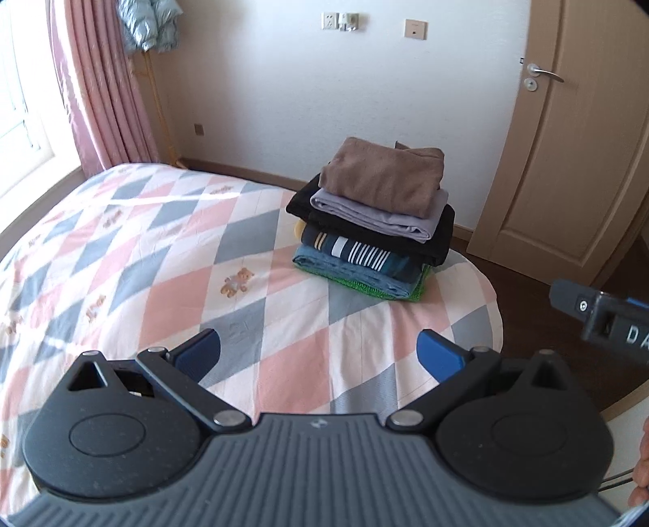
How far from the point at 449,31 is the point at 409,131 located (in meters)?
0.54

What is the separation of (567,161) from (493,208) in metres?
0.43

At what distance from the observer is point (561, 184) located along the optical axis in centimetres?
96.1

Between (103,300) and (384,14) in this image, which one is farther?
(384,14)

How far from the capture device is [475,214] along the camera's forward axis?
4.606ft

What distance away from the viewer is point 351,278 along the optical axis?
1.810 ft

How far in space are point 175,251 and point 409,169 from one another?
1.729 ft

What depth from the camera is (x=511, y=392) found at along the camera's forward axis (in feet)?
0.20

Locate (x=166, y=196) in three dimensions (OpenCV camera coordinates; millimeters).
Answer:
(-487, -197, 849)

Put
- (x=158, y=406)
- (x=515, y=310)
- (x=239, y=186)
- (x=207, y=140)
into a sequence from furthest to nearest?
1. (x=207, y=140)
2. (x=515, y=310)
3. (x=239, y=186)
4. (x=158, y=406)

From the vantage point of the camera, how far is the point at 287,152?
1.70 m

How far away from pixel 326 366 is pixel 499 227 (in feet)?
3.89

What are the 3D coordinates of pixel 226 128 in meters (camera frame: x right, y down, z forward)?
(-0.613, -0.849, 1.775)

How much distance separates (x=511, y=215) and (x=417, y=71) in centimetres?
77.3

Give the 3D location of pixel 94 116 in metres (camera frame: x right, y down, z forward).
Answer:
(-1.320, -0.833, 1.242)

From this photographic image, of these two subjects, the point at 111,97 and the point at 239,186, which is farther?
the point at 111,97

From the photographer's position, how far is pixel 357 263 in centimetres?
52.0

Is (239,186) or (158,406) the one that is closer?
(158,406)

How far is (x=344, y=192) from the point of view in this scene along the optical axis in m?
0.46

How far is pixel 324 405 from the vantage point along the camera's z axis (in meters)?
0.43

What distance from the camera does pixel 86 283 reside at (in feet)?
2.04

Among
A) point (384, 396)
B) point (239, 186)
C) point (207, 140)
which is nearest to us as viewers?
point (384, 396)

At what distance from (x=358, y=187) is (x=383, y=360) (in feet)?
0.92
